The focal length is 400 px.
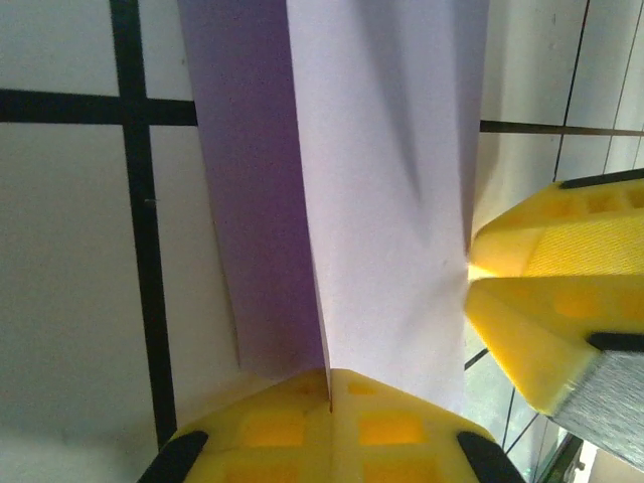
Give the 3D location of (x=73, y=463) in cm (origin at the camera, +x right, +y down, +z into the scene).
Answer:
(-4.1, 3.6, 6.5)

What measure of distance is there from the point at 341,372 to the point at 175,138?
5.8 cm

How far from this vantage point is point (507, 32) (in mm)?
132

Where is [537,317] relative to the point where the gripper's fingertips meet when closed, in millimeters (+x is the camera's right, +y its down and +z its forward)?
(55, -15, 9)

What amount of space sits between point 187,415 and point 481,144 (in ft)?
0.399

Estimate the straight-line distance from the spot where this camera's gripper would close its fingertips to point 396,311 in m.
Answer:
0.038

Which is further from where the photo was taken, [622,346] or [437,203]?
[437,203]

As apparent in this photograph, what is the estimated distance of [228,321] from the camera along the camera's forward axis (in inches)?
3.17

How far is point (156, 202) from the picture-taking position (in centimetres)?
6.5

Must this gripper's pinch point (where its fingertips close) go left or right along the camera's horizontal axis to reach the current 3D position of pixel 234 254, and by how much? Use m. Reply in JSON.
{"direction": "left", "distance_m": 0.018}

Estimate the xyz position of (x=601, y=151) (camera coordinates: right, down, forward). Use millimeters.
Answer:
(178, -58, 249)

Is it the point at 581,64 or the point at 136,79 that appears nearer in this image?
the point at 136,79

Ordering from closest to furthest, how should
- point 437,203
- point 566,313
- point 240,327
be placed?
1. point 240,327
2. point 566,313
3. point 437,203

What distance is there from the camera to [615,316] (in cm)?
9.6

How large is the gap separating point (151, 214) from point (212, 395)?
4.0cm

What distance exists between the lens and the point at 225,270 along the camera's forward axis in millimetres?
77

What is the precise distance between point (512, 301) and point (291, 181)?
7.2 cm

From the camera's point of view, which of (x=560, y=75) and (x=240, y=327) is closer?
(x=240, y=327)

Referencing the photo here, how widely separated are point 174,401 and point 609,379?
97 millimetres

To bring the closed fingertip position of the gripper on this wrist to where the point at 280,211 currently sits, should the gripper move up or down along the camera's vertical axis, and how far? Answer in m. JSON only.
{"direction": "up", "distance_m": 0.041}

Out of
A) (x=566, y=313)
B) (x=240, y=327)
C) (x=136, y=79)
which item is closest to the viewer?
(x=136, y=79)

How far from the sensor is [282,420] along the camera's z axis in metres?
0.072

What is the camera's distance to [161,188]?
0.213ft

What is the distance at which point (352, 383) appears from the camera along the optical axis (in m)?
0.082

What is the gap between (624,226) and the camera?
0.381ft

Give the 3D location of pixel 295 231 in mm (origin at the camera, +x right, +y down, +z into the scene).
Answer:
(-5, -3, 84)

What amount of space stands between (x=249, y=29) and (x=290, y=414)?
68mm
